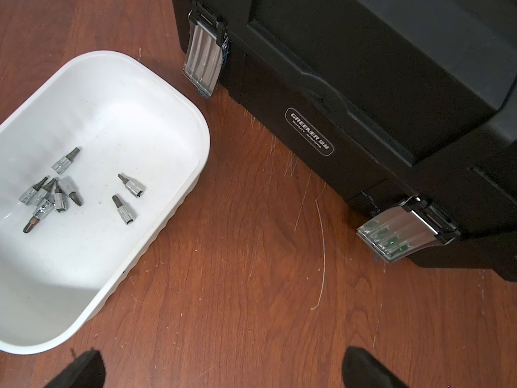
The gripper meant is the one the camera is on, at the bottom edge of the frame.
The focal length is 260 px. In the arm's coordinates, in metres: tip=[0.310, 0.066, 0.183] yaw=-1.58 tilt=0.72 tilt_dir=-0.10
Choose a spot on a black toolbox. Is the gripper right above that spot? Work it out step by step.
Black toolbox: pixel (431, 98)
Where the gripper would land: (213, 318)
Offset right in the picture ≈ 0.124 m
Offset up in the picture ≈ 0.131 m
Picture right, in the arm's axes = (cos(yaw), sin(yaw)) = (cos(-1.58), sin(-1.58)) = (-0.009, -1.000)
Picture up, in the arm's axes = (-sin(yaw), cos(yaw)) = (1.000, -0.009)
Move = offset right × picture right + offset up × picture up = 0.124 × (-0.009, -1.000) + 0.131 × (1.000, -0.009) = (0.130, -0.125) m
New position = tip + move = (0.310, 0.066) + (0.130, -0.125) = (0.440, -0.059) m
Distance to move = √(0.130² + (-0.125)²) = 0.180 m
Lined up (within 0.02 m)? 0.180 ≥ 0.02, so no
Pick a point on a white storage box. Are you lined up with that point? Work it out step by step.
White storage box: pixel (23, 286)
Where the gripper would land: (213, 318)
Offset right in the picture ≈ -0.189 m
Offset up in the picture ≈ 0.027 m
Picture right, in the arm's axes = (cos(yaw), sin(yaw)) = (cos(-1.58), sin(-1.58)) = (-0.009, -1.000)
Picture up, in the arm's axes = (-sin(yaw), cos(yaw)) = (1.000, -0.009)
Move = offset right × picture right + offset up × picture up = -0.189 × (-0.009, -1.000) + 0.027 × (1.000, -0.009) = (0.029, 0.189) m
New position = tip + move = (0.310, 0.066) + (0.029, 0.189) = (0.339, 0.255) m
Distance to move = √(0.029² + 0.189²) = 0.191 m
Lined up (within 0.02 m)? 0.191 ≥ 0.02, so no
